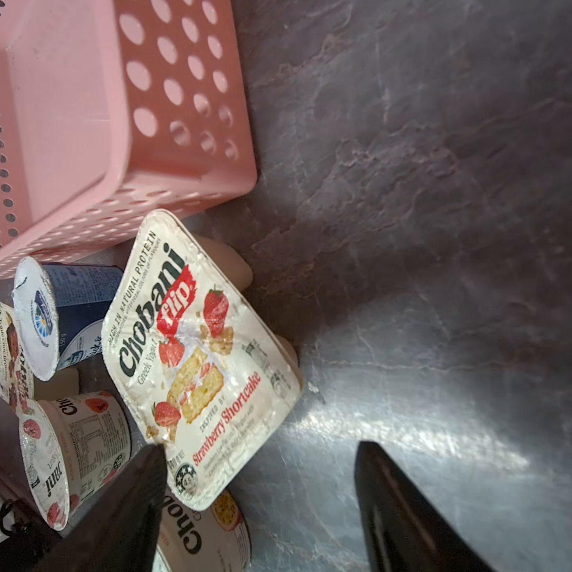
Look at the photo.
side shift to align with the pink basket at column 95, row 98: 12.8 cm to the left
side shift to align with the rectangular strawberry Chobani yogurt at column 199, row 366: 2.6 cm to the left
the rectangular strawberry Chobani yogurt at column 199, row 366 range from camera: 14.4 cm
